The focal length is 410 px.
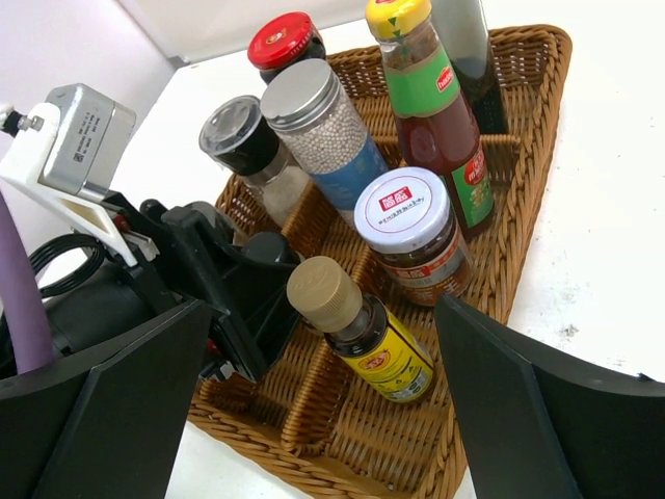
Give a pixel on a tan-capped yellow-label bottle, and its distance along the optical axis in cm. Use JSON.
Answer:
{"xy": [358, 327], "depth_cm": 20.1}

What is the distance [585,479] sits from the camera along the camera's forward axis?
64 mm

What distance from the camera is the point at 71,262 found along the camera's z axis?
0.606 m

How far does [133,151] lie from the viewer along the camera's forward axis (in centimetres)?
71.3

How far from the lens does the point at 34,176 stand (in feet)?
0.516

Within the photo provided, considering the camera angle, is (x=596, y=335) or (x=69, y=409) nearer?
(x=69, y=409)

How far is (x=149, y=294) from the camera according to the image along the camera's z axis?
19.1 centimetres

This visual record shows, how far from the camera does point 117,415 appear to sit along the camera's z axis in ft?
0.287

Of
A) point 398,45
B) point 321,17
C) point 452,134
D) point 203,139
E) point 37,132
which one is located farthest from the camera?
point 321,17

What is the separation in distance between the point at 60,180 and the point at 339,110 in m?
0.178

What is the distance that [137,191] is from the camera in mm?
634

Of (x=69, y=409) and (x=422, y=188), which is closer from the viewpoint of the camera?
(x=69, y=409)

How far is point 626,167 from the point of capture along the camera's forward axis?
0.312 metres

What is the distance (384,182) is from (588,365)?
0.206 m

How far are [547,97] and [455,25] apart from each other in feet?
0.302

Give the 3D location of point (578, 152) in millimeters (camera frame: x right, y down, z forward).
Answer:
(202, -84, 336)

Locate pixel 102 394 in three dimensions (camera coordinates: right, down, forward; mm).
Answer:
(-47, 29, 82)

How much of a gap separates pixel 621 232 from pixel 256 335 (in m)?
0.265
